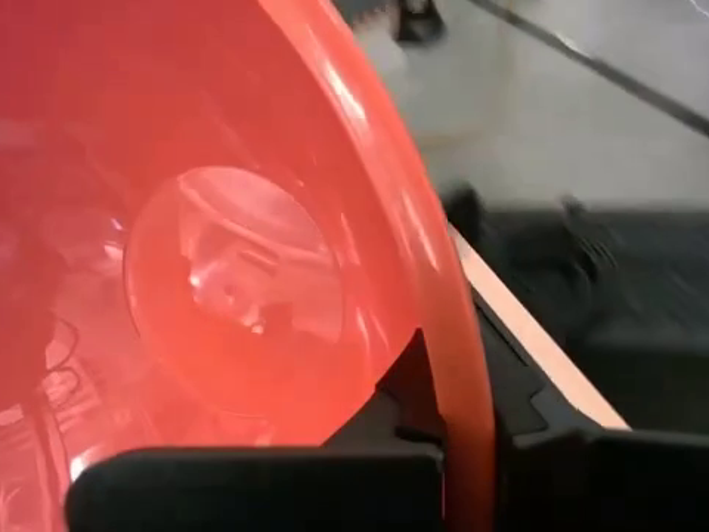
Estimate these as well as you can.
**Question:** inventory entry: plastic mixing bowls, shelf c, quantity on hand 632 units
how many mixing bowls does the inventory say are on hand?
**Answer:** the inventory lists 632 units on hand.

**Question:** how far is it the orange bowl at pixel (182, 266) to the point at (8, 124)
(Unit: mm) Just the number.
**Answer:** 63

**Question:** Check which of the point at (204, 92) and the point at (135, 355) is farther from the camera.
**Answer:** point at (135, 355)

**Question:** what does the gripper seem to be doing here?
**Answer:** gripping a bowl-like container by its rim

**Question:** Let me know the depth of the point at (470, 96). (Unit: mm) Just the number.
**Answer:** 1750

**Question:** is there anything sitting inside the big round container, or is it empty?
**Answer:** it looks empty, with just reflections showing on the inside.

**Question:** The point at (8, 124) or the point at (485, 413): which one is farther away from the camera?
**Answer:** point at (8, 124)

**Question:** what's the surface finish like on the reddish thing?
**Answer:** smooth and glossy, with shiny reflections

